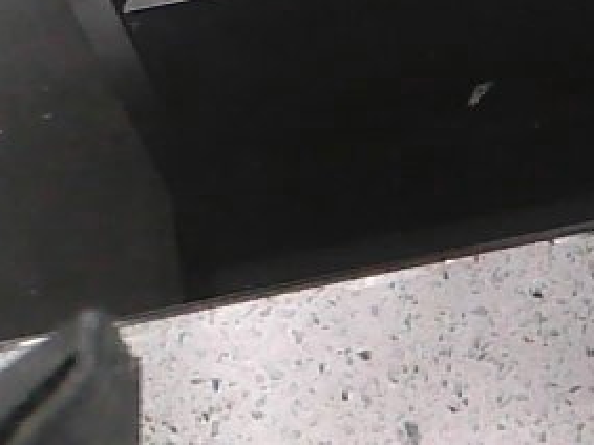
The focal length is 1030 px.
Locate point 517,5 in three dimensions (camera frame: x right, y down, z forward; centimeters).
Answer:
(6.5, -6.5, 30.0)

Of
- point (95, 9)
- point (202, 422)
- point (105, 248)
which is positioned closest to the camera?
point (202, 422)

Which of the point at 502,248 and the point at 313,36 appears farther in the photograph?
the point at 313,36

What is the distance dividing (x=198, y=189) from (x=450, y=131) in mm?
72

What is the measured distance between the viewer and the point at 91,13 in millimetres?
321

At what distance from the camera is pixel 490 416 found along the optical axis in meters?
0.255

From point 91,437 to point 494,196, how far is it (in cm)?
19.0

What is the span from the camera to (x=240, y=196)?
287 mm

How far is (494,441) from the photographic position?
25.2cm

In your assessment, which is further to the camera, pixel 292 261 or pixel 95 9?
pixel 95 9

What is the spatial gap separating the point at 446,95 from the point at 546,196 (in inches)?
1.67

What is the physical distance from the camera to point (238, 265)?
0.279m

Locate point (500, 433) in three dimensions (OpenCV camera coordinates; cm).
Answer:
(5.0, 5.2, 25.3)

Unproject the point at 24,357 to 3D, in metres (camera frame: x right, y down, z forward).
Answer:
(-0.025, 0.012, 0.102)

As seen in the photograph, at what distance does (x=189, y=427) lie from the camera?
26.6cm

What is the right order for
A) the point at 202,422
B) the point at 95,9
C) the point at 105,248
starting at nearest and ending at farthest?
the point at 202,422 < the point at 105,248 < the point at 95,9

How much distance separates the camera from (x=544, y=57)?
291 mm

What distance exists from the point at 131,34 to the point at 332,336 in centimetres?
11.4

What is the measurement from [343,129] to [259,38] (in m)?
0.041

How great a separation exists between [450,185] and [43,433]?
7.83 inches

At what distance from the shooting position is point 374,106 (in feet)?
0.960

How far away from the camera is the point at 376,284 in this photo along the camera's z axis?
27.4cm

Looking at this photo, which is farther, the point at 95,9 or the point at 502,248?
the point at 95,9
